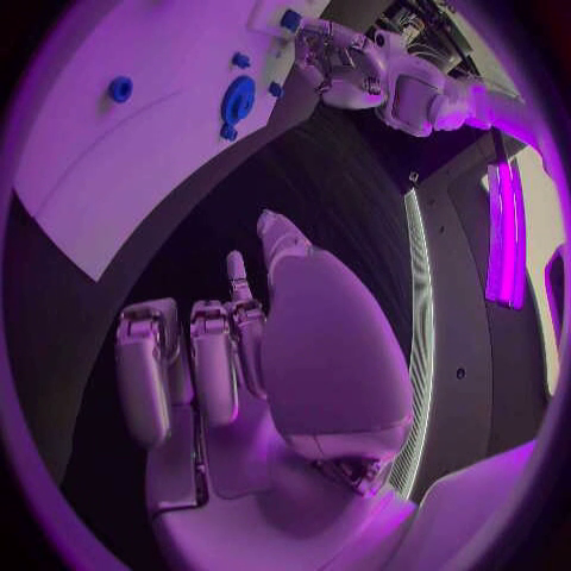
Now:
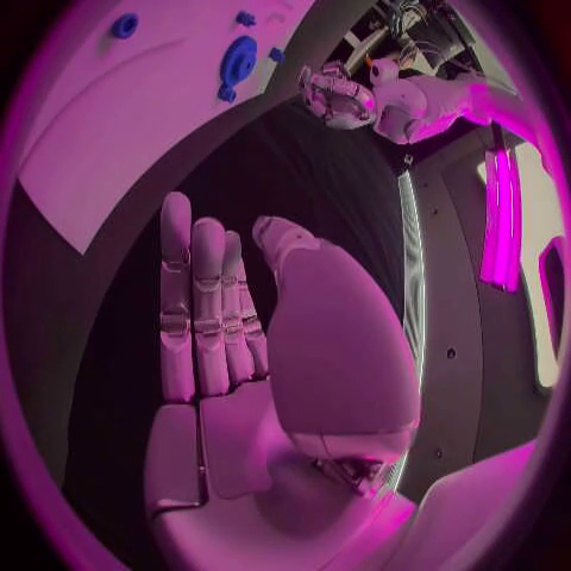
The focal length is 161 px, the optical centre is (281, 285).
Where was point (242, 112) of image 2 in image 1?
[246, 146]
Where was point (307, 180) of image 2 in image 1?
[313, 205]
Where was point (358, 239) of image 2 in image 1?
[365, 263]
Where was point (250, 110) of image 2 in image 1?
[254, 143]
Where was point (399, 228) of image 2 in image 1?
[406, 250]
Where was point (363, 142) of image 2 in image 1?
[369, 163]
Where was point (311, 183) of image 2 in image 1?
[317, 209]
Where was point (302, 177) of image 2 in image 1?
[309, 203]
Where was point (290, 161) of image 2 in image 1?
[297, 187]
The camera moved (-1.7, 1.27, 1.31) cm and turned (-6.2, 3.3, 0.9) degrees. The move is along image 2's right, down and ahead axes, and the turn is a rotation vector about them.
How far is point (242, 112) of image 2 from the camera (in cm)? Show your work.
In image 1: (246, 146)
Lens distortion: too large to triangulate
Depth ≈ 26.6 cm
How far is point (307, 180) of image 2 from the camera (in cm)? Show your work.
In image 1: (313, 205)
Lens distortion: too large to triangulate
Depth ≈ 92.8 cm
